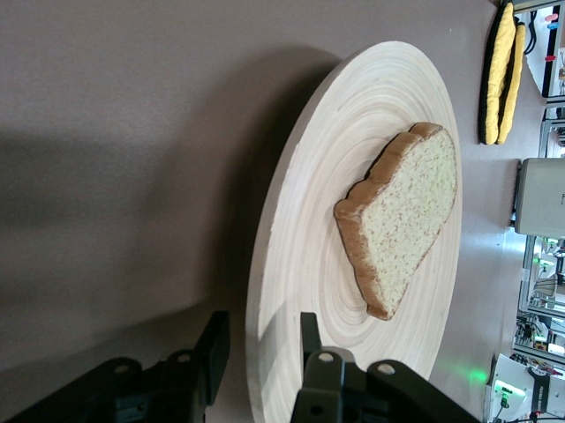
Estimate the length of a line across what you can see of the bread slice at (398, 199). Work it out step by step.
Actual size ≈ 13.5 cm
Opposite edges: (355, 277), (439, 126)
Apparent size = √((439 − 355)² + (277 − 126)²) = 173 px
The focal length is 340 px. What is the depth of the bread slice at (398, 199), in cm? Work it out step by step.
Depth = focal length × actual size / apparent size = 340 × 13.5 / 173 = 26.5 cm
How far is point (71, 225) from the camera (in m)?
0.120
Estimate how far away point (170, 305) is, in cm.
15.4
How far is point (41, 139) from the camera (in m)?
0.110
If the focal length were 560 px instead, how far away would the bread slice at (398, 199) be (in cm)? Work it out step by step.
Depth = focal length × actual size / apparent size = 560 × 13.5 / 173 = 43.7 cm
